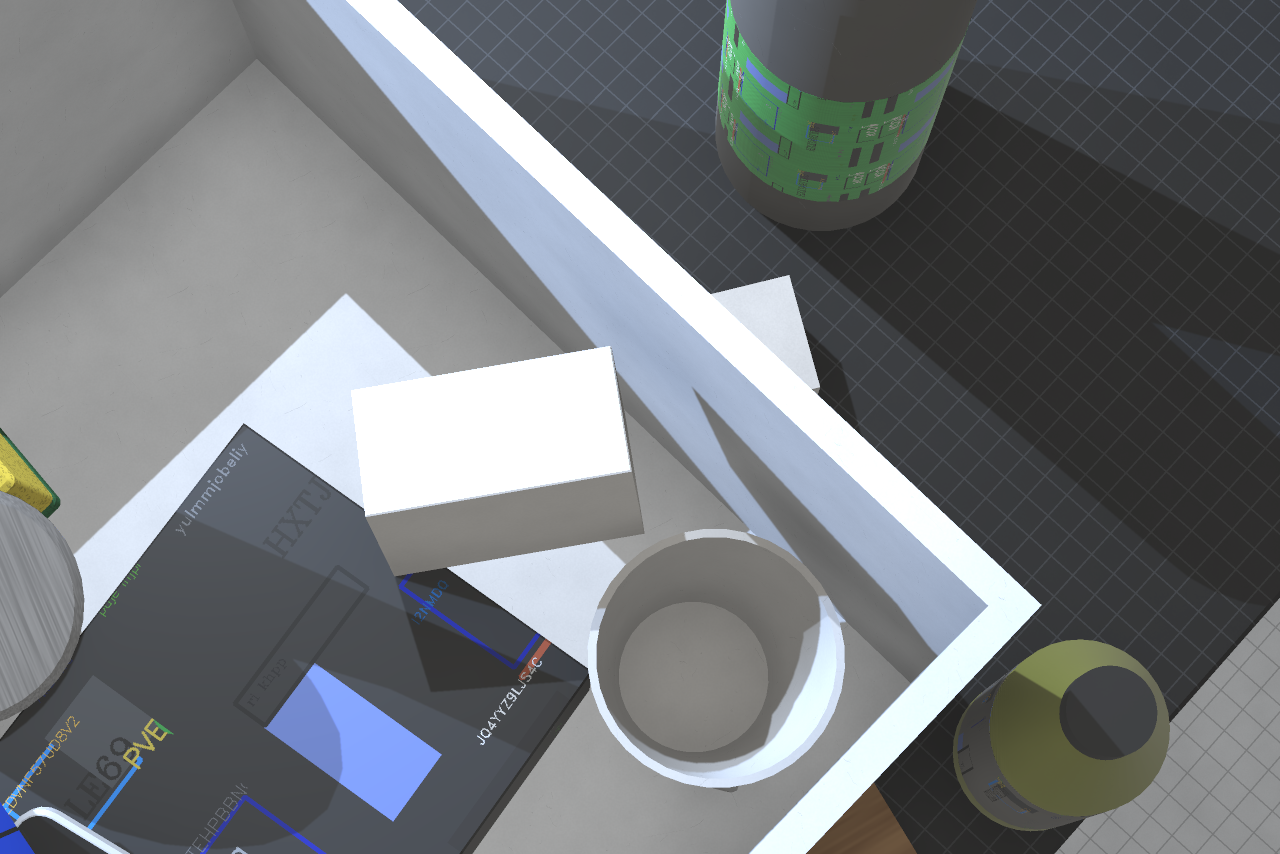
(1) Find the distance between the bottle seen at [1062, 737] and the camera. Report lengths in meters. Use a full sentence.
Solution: The bottle seen at [1062, 737] lies at roughly 0.81 m from the camera.
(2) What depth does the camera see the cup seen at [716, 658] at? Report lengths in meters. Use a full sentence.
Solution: From the look of it, the cup seen at [716, 658] is 0.93 m from the camera.
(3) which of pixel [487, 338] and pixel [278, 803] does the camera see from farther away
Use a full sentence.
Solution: Between pixel [487, 338] and pixel [278, 803], the greater distance from the camera belongs to pixel [487, 338].
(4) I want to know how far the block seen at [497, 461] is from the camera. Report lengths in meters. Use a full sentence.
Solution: The photo places the block seen at [497, 461] at a depth of 0.81 m.
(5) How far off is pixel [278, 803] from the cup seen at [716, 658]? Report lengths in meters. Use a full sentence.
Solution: A straight line from the cup seen at [716, 658] to pixel [278, 803] would be 0.18 m long.
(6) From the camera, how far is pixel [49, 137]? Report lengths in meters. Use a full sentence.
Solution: The camera sees pixel [49, 137] at a depth of 0.92 m.
